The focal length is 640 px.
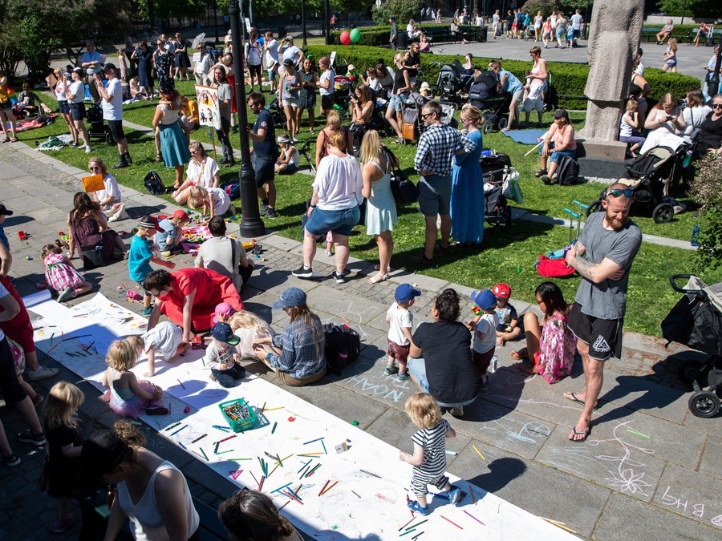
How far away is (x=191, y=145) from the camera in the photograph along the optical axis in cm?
1010

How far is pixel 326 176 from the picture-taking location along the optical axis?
24.3 ft

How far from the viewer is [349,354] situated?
6.21m

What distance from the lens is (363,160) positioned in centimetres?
768

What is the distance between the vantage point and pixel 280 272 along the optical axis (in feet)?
27.7

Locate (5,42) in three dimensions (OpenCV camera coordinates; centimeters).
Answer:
(-1331, -852, 2366)

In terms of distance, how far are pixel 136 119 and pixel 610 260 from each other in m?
16.1

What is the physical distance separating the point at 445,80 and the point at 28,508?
652 inches

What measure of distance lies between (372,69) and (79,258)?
9909 mm

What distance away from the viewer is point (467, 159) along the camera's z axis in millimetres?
8352

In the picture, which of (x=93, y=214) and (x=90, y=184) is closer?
(x=93, y=214)

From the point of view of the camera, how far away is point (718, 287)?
18.2ft

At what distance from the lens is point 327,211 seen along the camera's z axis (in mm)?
7609

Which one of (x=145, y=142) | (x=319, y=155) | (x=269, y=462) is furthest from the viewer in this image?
(x=145, y=142)

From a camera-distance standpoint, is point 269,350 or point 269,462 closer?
point 269,462

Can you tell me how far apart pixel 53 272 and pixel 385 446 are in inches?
200

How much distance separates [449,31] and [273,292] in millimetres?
35259

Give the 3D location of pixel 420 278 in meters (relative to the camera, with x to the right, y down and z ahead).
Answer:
(0.75, 0.10, 8.11)

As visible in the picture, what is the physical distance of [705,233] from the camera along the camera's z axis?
6068 millimetres

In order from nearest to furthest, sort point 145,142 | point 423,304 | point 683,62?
point 423,304 < point 145,142 < point 683,62

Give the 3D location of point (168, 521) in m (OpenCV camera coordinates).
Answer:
(-1.05, 1.38, 3.49)

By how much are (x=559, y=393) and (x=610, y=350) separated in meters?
1.03

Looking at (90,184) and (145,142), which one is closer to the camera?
(90,184)
